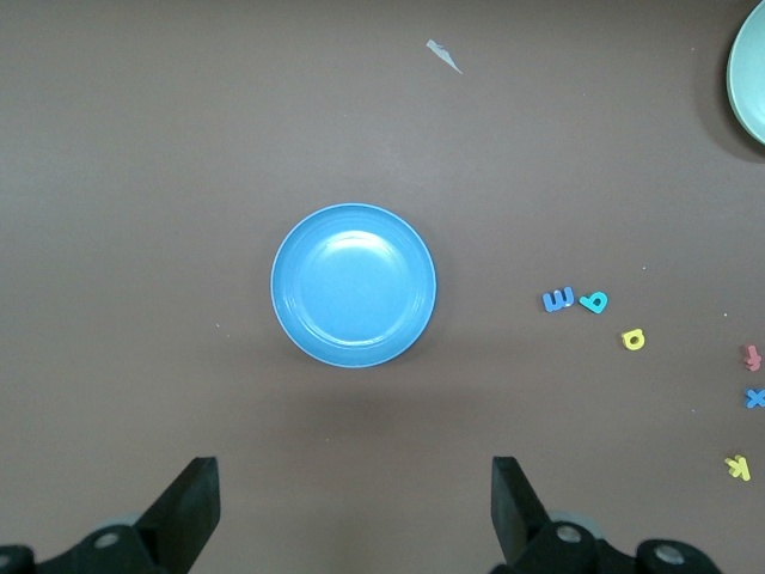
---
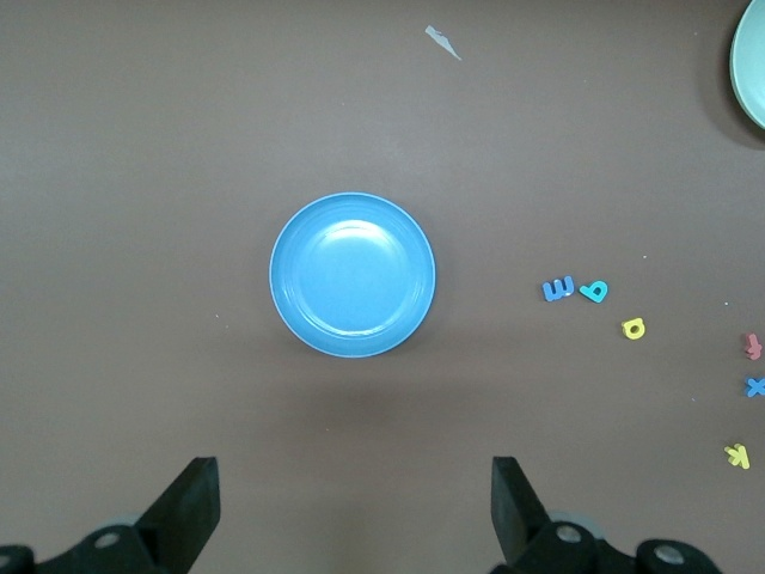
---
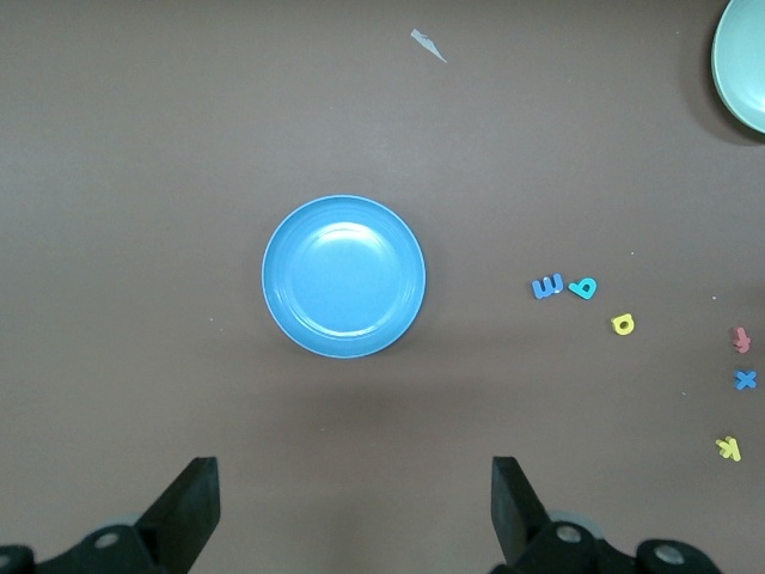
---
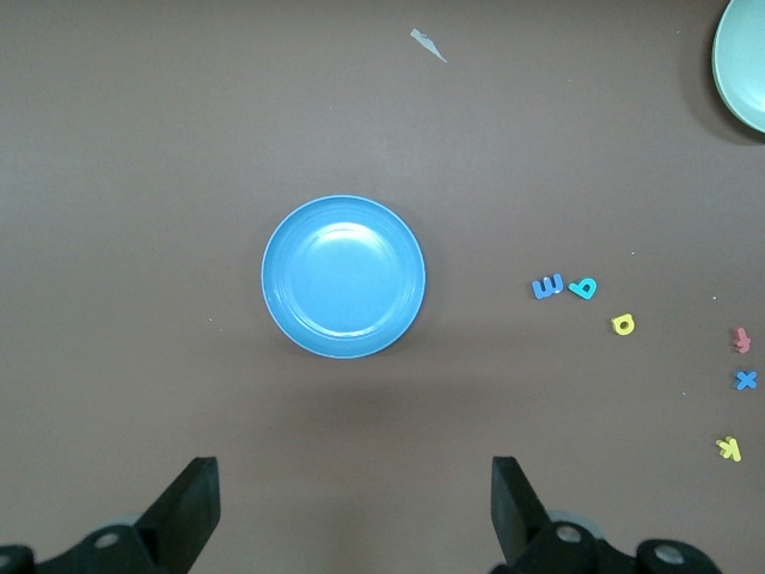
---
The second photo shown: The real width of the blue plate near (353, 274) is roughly 19.8 cm.
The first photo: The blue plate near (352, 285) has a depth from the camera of 56.8 cm.
